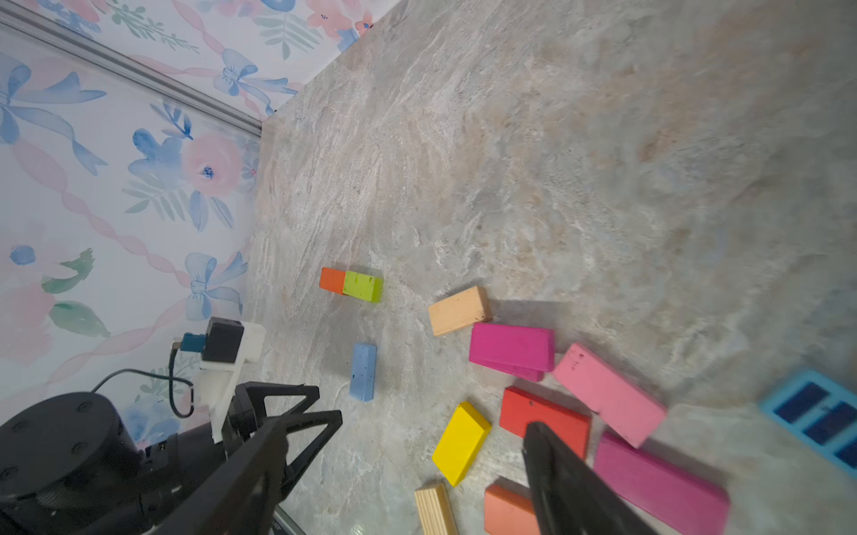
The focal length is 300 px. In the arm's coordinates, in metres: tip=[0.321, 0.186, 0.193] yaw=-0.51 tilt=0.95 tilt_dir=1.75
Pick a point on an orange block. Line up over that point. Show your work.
Orange block: at (331, 283)
Going straight down, the gripper lands at: (565, 383)
Error right in the picture ≈ -0.297 m
Error up in the picture ≈ 0.100 m
Picture right, in the arm's axes = (cos(yaw), sin(yaw)) = (cos(-0.51), sin(-0.51)) = (0.873, -0.488)
Picture up, in the arm's axes = (-sin(yaw), cos(yaw)) = (0.488, 0.873)
Move = error right · picture right + error up · picture up = -0.297 · (0.873, -0.488) + 0.100 · (0.488, 0.873) = (-0.210, 0.232) m
Target = tip + move = (0.321, 0.186) + (-0.210, 0.232) = (0.111, 0.418) m
Length of the move = √((-0.210)² + 0.232²) = 0.313 m
Lined up before moving (within 0.02 m)? 0.313 ≥ 0.02, so no
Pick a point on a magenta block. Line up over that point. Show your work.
Magenta block: at (680, 498)
Going straight down, the gripper lands at: (565, 383)
Error right in the picture ≈ 0.054 m
Error up in the picture ≈ -0.053 m
Picture right, in the arm's axes = (cos(yaw), sin(yaw)) = (cos(-0.51), sin(-0.51)) = (0.873, -0.488)
Picture up, in the arm's axes = (-sin(yaw), cos(yaw)) = (0.488, 0.873)
Move = error right · picture right + error up · picture up = 0.054 · (0.873, -0.488) + (-0.053) · (0.488, 0.873) = (0.021, -0.073) m
Target = tip + move = (0.321, 0.186) + (0.021, -0.073) = (0.342, 0.113) m
Length of the move = √(0.021² + (-0.073)²) = 0.076 m
Lined up before moving (within 0.02 m)? 0.076 ≥ 0.02, so no
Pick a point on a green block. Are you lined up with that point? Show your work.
Green block: at (361, 286)
Going straight down, the gripper lands at: (565, 383)
Error right in the picture ≈ -0.231 m
Error up in the picture ≈ 0.089 m
Picture right, in the arm's axes = (cos(yaw), sin(yaw)) = (cos(-0.51), sin(-0.51)) = (0.873, -0.488)
Picture up, in the arm's axes = (-sin(yaw), cos(yaw)) = (0.488, 0.873)
Move = error right · picture right + error up · picture up = -0.231 · (0.873, -0.488) + 0.089 · (0.488, 0.873) = (-0.158, 0.190) m
Target = tip + move = (0.321, 0.186) + (-0.158, 0.190) = (0.163, 0.376) m
Length of the move = √((-0.158)² + 0.190²) = 0.247 m
Lined up (within 0.02 m)? 0.247 ≥ 0.02, so no
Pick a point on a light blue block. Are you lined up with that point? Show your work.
Light blue block: at (364, 357)
Going straight down, the gripper lands at: (565, 383)
Error right in the picture ≈ -0.224 m
Error up in the picture ≈ 0.008 m
Picture right, in the arm's axes = (cos(yaw), sin(yaw)) = (cos(-0.51), sin(-0.51)) = (0.873, -0.488)
Picture up, in the arm's axes = (-sin(yaw), cos(yaw)) = (0.488, 0.873)
Move = error right · picture right + error up · picture up = -0.224 · (0.873, -0.488) + 0.008 · (0.488, 0.873) = (-0.192, 0.116) m
Target = tip + move = (0.321, 0.186) + (-0.192, 0.116) = (0.129, 0.302) m
Length of the move = √((-0.192)² + 0.116²) = 0.224 m
Lined up (within 0.02 m)? 0.224 ≥ 0.02, so no
